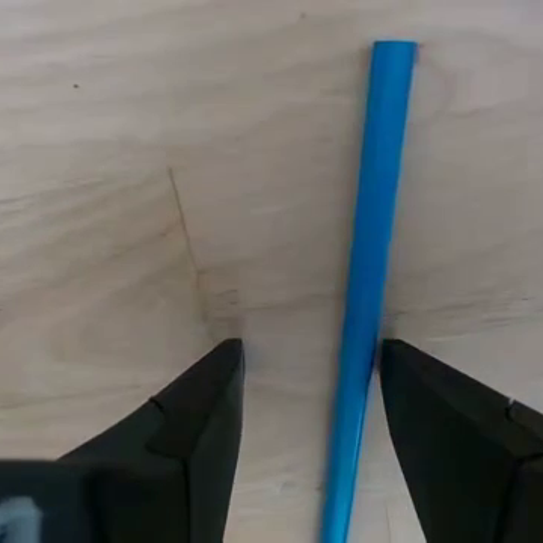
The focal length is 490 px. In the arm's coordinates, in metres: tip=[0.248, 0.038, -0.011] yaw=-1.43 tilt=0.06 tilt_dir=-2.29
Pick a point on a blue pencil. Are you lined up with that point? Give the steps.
Blue pencil: pixel (370, 272)
Where the gripper would land: (311, 356)
Gap right in the picture ≈ 0.011 m
Gap up in the picture ≈ 0.022 m
Picture right, in the arm's axes = (cos(yaw), sin(yaw)) = (cos(-1.43), sin(-1.43)) = (0.140, -0.990)
Picture up, in the arm's axes = (-sin(yaw), cos(yaw)) = (0.990, 0.140)
Move = gap right × picture right + gap up × picture up = 0.011 × (0.140, -0.990) + 0.022 × (0.990, 0.140) = (0.023, -0.008) m
Target = tip + move = (0.248, 0.038) + (0.023, -0.008) = (0.271, 0.030) m
Distance to move = √(0.023² + (-0.008)²) = 0.024 m
Lined up (within 0.02 m)? 0.024 ≥ 0.02, so no
